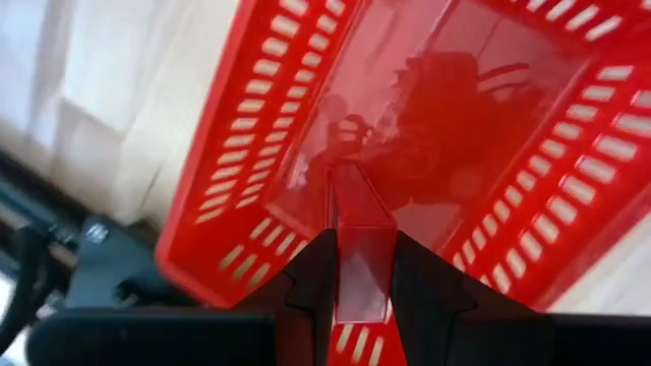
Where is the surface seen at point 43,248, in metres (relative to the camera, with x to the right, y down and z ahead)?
(-0.168, 0.037, 0.192)

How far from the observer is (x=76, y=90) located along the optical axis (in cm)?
18.3

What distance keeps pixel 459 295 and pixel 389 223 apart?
2.8cm

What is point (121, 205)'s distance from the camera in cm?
19.8

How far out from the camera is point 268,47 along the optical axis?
0.339 ft

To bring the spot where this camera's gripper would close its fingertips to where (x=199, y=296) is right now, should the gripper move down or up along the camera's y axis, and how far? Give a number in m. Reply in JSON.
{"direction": "down", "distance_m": 0.023}

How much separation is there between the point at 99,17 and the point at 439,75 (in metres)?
0.171

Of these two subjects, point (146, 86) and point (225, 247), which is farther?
point (146, 86)

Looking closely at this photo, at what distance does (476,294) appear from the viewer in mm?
65

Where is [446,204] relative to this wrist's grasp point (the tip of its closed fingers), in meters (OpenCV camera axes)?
(0.041, -0.011, 0.033)

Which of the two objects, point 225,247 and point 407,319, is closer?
point 407,319

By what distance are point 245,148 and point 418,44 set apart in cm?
7.9

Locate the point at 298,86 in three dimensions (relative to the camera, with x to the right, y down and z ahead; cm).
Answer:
(-1.2, -4.0, 13.1)

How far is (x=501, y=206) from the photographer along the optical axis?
12.7 centimetres

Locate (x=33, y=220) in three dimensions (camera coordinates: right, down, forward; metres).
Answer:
(-0.178, 0.020, 0.196)

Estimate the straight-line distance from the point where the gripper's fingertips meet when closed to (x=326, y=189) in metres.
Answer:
0.048

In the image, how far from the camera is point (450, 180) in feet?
0.457

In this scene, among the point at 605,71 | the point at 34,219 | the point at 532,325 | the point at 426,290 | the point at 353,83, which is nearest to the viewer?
the point at 532,325

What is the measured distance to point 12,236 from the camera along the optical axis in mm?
210

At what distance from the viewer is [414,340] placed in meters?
0.076

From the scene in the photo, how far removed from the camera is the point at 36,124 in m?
0.198

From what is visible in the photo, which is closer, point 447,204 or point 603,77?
point 603,77

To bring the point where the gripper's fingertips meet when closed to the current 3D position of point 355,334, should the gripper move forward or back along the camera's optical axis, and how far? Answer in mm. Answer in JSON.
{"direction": "forward", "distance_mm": 24}

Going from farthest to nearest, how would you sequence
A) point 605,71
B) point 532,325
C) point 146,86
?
point 146,86 → point 605,71 → point 532,325

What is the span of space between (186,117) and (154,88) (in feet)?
0.075

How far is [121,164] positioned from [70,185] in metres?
0.047

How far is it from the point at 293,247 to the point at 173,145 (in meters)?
0.086
